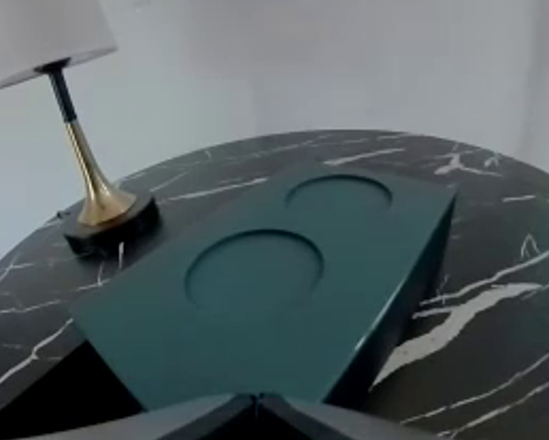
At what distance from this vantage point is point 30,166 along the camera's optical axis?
556 mm

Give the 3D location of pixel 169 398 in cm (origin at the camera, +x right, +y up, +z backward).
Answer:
(-4.4, -7.4, -11.8)

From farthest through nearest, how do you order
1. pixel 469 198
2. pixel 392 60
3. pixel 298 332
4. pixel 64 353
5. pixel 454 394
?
pixel 392 60 > pixel 469 198 > pixel 64 353 > pixel 454 394 > pixel 298 332

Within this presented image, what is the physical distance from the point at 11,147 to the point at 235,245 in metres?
0.62

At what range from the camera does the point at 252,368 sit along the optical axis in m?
0.12

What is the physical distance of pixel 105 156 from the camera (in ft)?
1.98

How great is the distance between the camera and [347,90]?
63.7 centimetres

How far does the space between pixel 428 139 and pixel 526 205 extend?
23.9 cm

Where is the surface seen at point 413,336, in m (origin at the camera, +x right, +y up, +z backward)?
(0.096, -0.079, -0.202)

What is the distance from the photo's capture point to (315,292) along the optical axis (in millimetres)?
156

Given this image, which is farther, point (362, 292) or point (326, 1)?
point (326, 1)

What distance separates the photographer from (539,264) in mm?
237

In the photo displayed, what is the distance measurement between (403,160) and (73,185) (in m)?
0.62

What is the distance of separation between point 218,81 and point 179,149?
0.15 meters

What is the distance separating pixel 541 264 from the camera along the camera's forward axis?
236 mm

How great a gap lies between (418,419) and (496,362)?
0.07 metres

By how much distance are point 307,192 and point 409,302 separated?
0.378ft

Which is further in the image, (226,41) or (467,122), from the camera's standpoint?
(467,122)

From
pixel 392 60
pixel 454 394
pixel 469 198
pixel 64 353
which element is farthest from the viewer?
pixel 392 60

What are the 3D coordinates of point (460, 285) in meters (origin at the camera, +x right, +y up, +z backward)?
(0.149, -0.051, -0.234)

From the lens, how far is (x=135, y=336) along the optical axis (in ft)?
0.47

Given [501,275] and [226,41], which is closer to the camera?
[501,275]

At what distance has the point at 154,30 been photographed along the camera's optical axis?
520 mm
